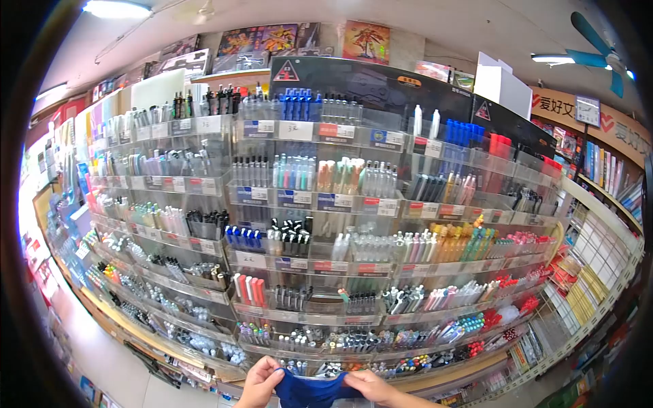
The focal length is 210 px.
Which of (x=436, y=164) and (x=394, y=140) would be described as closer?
(x=394, y=140)

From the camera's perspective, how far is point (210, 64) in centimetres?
139.5

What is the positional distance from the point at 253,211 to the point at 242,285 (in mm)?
138

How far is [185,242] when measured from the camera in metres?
0.32

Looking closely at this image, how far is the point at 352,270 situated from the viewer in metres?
0.34

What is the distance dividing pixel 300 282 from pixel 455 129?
412 mm

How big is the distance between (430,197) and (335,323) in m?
0.29

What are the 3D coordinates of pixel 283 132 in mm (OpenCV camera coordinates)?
(-89, -115, 314)

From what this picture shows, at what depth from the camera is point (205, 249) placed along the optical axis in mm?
317

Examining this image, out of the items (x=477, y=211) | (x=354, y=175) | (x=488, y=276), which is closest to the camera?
(x=354, y=175)

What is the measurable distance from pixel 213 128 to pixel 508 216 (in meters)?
0.63

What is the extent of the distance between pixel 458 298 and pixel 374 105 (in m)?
0.43

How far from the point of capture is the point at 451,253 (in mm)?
343

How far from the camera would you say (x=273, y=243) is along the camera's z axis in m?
0.31

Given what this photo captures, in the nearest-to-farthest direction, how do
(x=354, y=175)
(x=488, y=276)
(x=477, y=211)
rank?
(x=354, y=175) → (x=477, y=211) → (x=488, y=276)

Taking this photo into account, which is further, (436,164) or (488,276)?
(488,276)

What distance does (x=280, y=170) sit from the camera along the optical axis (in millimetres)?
302

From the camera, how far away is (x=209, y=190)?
0.31 meters

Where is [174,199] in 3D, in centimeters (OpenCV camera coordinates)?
(-33.6, -1.1, 33.2)

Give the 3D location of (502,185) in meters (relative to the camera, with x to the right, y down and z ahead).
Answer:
(0.394, -0.046, 0.393)

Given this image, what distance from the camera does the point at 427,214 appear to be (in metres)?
0.34

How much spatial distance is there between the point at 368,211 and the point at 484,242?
25.0 cm
